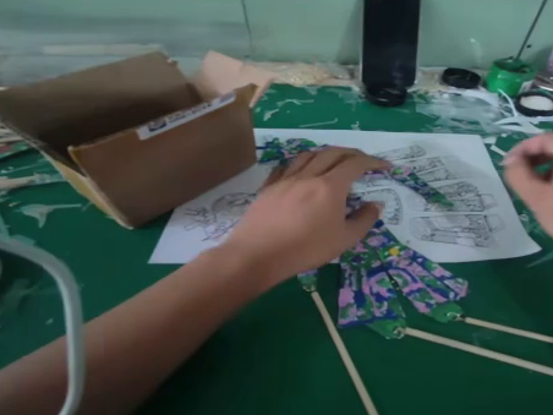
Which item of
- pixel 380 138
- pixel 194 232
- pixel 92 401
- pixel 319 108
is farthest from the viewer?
pixel 319 108

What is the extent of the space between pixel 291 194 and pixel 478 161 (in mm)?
230

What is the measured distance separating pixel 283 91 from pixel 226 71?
6.63 inches

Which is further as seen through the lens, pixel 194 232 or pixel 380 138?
pixel 380 138

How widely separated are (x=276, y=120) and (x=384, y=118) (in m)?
0.126

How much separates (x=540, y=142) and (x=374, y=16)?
0.347 m

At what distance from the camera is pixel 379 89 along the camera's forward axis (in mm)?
480

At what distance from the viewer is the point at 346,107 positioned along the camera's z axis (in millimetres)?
465

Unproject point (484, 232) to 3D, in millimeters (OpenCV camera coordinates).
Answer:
(174, 30, 308)

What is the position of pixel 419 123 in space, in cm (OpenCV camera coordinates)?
(16.6, -12.9, 43.1)

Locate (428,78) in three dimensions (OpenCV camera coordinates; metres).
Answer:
(0.208, -0.236, 0.500)

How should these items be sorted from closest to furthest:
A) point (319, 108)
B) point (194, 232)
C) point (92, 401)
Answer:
point (92, 401) → point (194, 232) → point (319, 108)

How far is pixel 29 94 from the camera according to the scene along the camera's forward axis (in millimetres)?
319

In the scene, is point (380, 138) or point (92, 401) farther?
point (380, 138)

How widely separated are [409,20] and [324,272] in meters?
0.429

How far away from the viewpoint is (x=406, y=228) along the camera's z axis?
1.051 ft

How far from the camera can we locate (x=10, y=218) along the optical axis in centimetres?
38.0

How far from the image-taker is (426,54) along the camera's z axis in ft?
1.722

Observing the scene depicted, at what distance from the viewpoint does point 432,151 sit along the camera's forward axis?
1.279 ft

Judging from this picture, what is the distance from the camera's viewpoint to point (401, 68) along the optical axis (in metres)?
0.474

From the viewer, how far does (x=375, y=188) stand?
357mm

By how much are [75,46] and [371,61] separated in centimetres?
40.5

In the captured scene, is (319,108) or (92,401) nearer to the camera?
(92,401)
